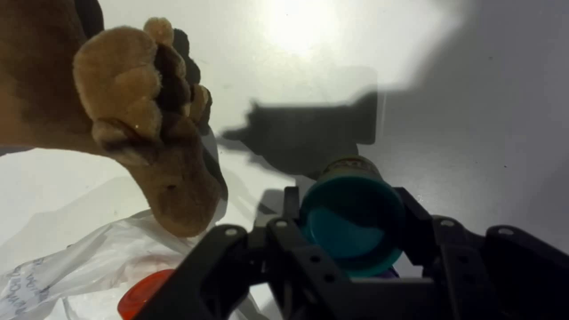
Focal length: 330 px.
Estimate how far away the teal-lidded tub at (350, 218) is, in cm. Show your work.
Actual size ≈ 4.9 cm
Edges: (315, 180), (401, 253)
Apparent size = sqrt((401 - 315)^2 + (253 - 180)^2) = 113 px
Depth = focal length * actual size / apparent size = 330 * 4.9 / 113 = 14.3 cm
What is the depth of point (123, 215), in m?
0.241
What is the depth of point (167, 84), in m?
0.186
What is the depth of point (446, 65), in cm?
19.9
